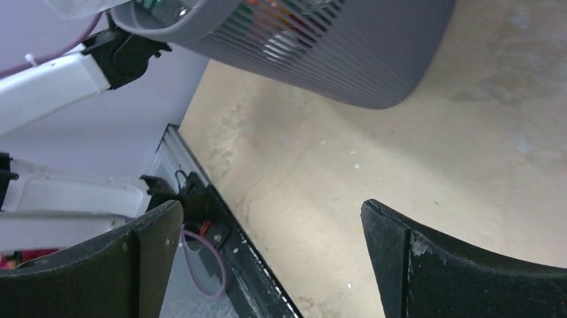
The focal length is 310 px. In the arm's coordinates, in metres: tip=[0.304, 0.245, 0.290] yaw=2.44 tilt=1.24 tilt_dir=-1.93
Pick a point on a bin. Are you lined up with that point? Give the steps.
Bin: at (346, 48)
Where the gripper would land if lowered vertically: (443, 221)
Error right in the picture ≈ -0.024 m
Error up in the picture ≈ 0.155 m
Picture right, in the arm's axes = (cos(yaw), sin(yaw)) = (cos(2.44), sin(2.44)) = (-0.764, 0.645)
Picture up, in the arm's axes = (-sin(yaw), cos(yaw)) = (-0.645, -0.764)
Move = error right * picture right + error up * picture up = -0.024 * (-0.764, 0.645) + 0.155 * (-0.645, -0.764) = (-0.082, -0.134) m
Goal = tip + move = (0.304, 0.245) + (-0.082, -0.134) = (0.222, 0.111) m
Distance to move = sqrt((-0.082)^2 + (-0.134)^2) = 0.157 m
Lined up (within 0.02 m)? 0.157 >= 0.02, so no
